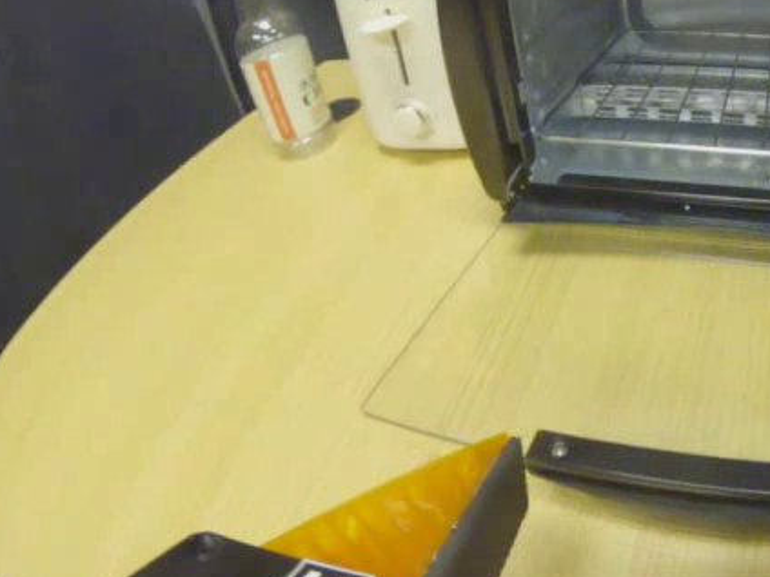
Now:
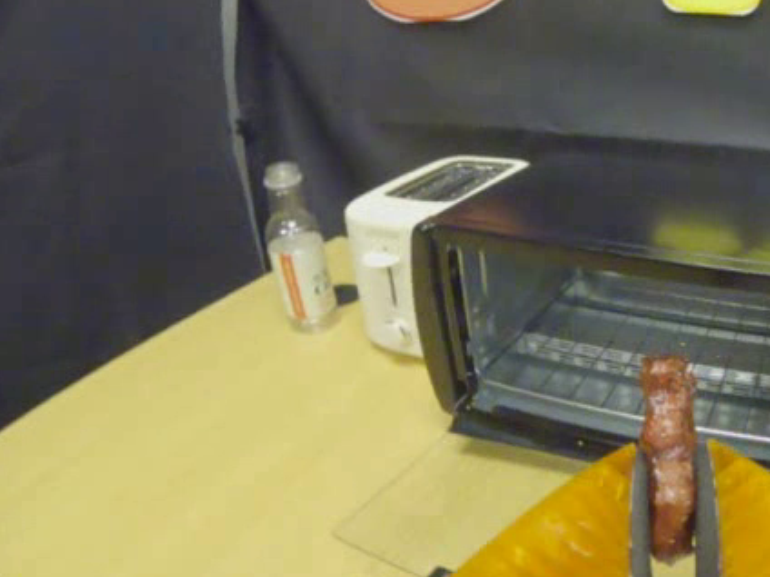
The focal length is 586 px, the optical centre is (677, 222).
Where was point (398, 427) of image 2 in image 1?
[432, 238]
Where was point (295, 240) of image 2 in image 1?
[272, 44]
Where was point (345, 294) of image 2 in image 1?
[342, 108]
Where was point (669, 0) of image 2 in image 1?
out of view
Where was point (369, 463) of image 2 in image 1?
[396, 289]
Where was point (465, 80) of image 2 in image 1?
out of view
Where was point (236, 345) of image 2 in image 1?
[216, 197]
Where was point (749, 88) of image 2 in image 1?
out of view
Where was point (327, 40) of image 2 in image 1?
out of view
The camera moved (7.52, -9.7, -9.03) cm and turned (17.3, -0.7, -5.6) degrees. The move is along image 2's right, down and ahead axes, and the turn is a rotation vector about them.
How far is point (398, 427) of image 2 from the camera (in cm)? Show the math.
Same point in image 1: (432, 238)
Lens distortion: too large to triangulate
Depth ≈ 41.2 cm
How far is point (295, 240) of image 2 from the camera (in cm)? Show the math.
Same point in image 1: (272, 44)
Lens distortion: too large to triangulate
Depth ≈ 49.3 cm
